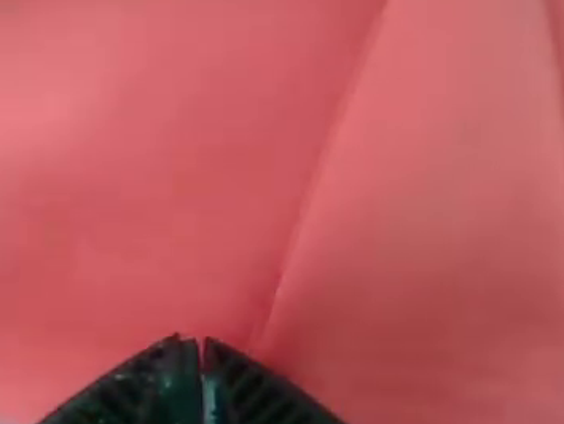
Query: How far from the camera would you say pixel column 319, row 72 is? Roughly is fine.
Result: approximately 13 centimeters
Query: How far from the camera would you say pixel column 517, row 101 is? Roughly is fine.
Result: approximately 13 centimeters
Query: How far from the camera would you say pixel column 276, row 169 is? Roughly is fine.
Result: approximately 14 centimeters
